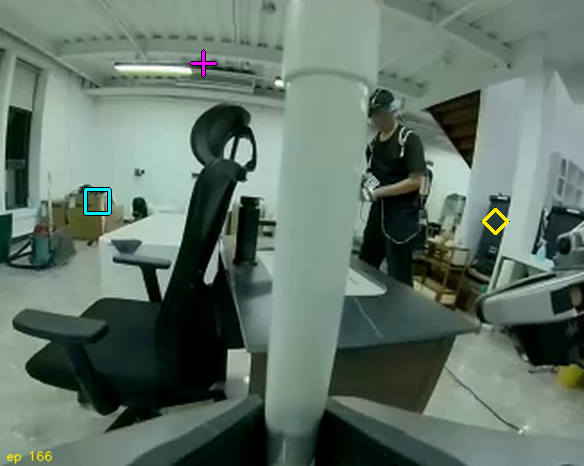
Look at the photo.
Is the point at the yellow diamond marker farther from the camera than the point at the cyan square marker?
no
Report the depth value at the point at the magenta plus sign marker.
Somewhere near 402 centimetres.
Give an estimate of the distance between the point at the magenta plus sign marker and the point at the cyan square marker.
My estimate is 273 centimetres.
